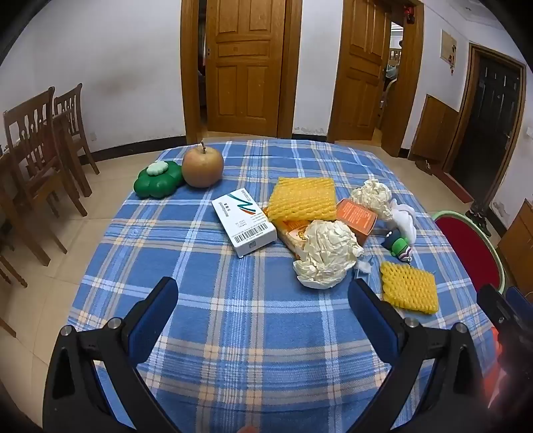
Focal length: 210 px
1. How far should the jaws open to grab the white box at (245,223) in m? A rough figure will do.
approx. 0.05 meters
2. Depth comparison between the blue plaid table at (253,333) and the apple at (202,167): which is farther?
the apple
3. Which one is more distant from the lens: the green clover-shaped case at (158,180) or the white box at (245,223)?
the green clover-shaped case
4. How far do you reckon the blue plaid table at (253,333) is from the green clover-shaped case at (158,180) in m? A rough figure will do.
approx. 0.26 meters
